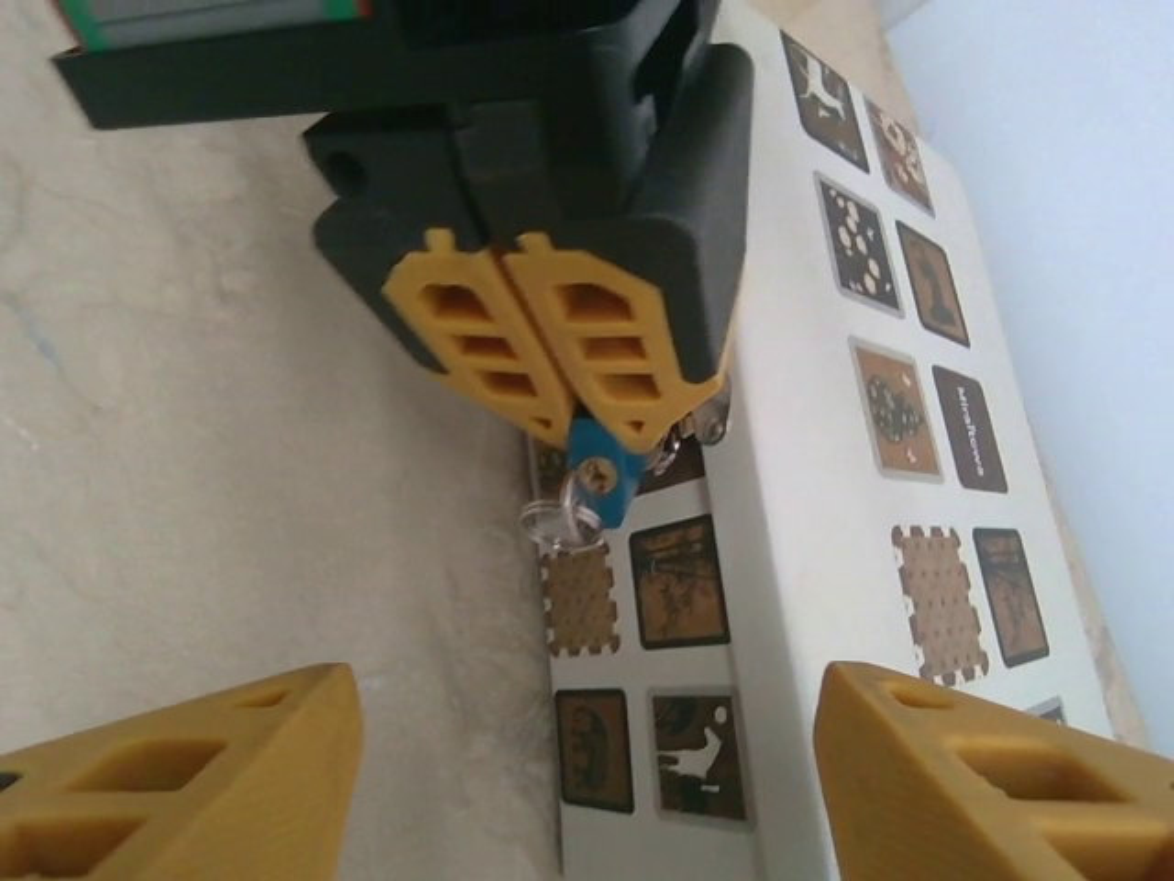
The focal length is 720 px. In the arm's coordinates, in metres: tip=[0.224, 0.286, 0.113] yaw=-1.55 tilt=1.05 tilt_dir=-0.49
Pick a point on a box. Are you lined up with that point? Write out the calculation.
Box: at (809, 461)
Spot straight below the gripper: (308, 710)
Error right in the image ≈ 0.079 m
Error up in the image ≈ 0.054 m
Image right, in the arm's axes = (cos(yaw), sin(yaw)) = (cos(-1.55), sin(-1.55)) = (0.021, -1.000)
Image up, in the arm's axes = (-sin(yaw), cos(yaw)) = (1.000, 0.021)
Move = error right × image right + error up × image up = 0.079 × (0.021, -1.000) + 0.054 × (1.000, 0.021) = (0.056, -0.078) m
New position = tip + move = (0.224, 0.286) + (0.056, -0.078) = (0.280, 0.208) m
Distance to move = √(0.056² + (-0.078)²) = 0.096 m
Lined up (within 0.02 m)? 0.096 ≥ 0.02, so no
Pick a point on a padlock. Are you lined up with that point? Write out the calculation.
Padlock: at (597, 481)
Spot straight below the gripper: (308, 710)
Error right in the image ≈ 0.023 m
Error up in the image ≈ 0.041 m
Image right, in the arm's axes = (cos(yaw), sin(yaw)) = (cos(-1.55), sin(-1.55)) = (0.021, -1.000)
Image up, in the arm's axes = (-sin(yaw), cos(yaw)) = (1.000, 0.021)
Move = error right × image right + error up × image up = 0.023 × (0.021, -1.000) + 0.041 × (1.000, 0.021) = (0.041, -0.022) m
New position = tip + move = (0.224, 0.286) + (0.041, -0.022) = (0.265, 0.264) m
Distance to move = √(0.041² + (-0.022)²) = 0.047 m
Lined up (within 0.02 m)? 0.047 ≥ 0.02, so no
